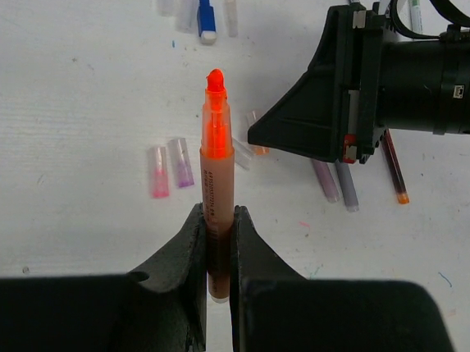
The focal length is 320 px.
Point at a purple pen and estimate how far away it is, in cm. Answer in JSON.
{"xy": [178, 144], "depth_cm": 25.9}
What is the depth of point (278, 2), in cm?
30.8
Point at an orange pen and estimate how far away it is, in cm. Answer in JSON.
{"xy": [216, 151], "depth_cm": 9.5}
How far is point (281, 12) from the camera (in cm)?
30.9
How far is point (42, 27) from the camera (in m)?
0.23
